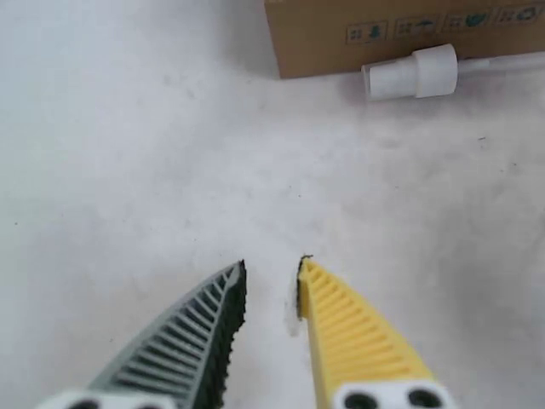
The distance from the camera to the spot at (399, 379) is 8.2 centimetres.
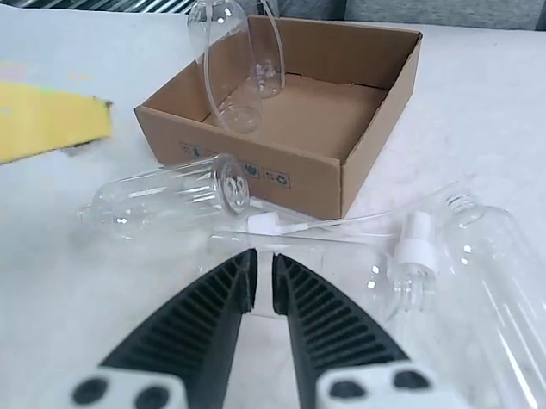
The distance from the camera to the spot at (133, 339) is 9.1 centimetres.
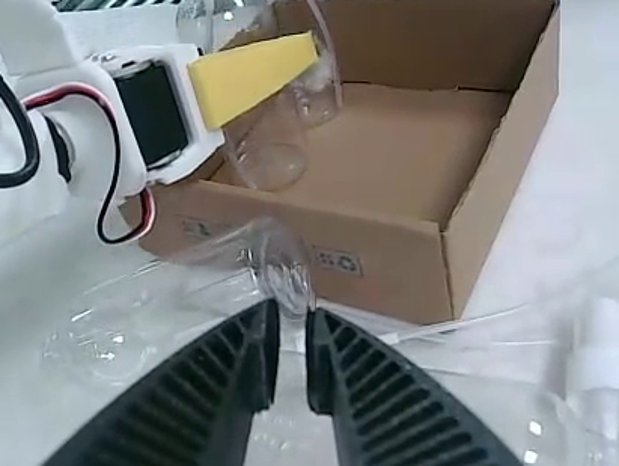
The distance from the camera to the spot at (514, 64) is 32.2 centimetres.
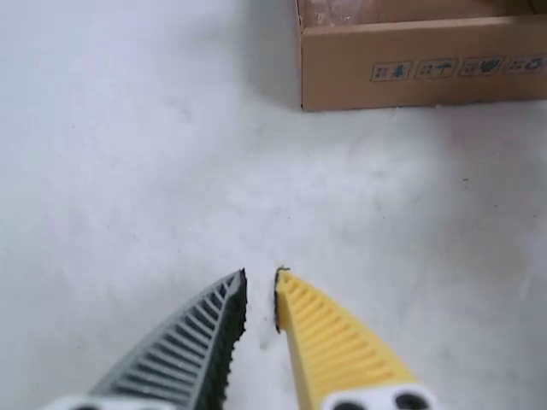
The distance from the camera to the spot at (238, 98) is 23.2 centimetres.
